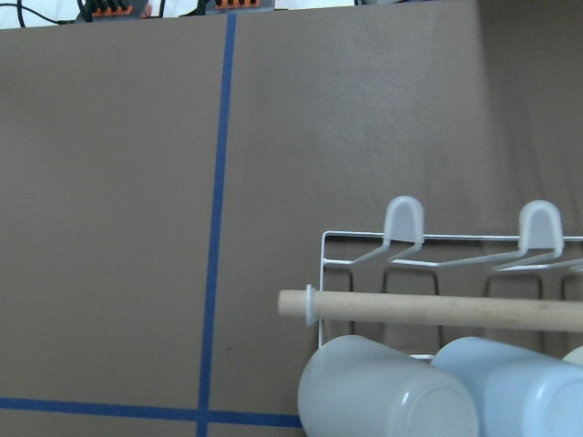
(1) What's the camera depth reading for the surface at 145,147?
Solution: 42.9 centimeters.
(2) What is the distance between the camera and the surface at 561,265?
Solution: 35.1 centimeters.
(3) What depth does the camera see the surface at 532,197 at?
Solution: 37.1 centimeters.
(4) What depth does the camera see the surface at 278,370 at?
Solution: 36.5 centimeters.
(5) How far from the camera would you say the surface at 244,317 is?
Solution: 37.9 centimeters.
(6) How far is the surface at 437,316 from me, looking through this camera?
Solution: 19.5 centimeters.
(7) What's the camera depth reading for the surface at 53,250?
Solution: 41.6 centimeters.
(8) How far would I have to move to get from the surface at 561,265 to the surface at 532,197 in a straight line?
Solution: 6.3 centimeters.
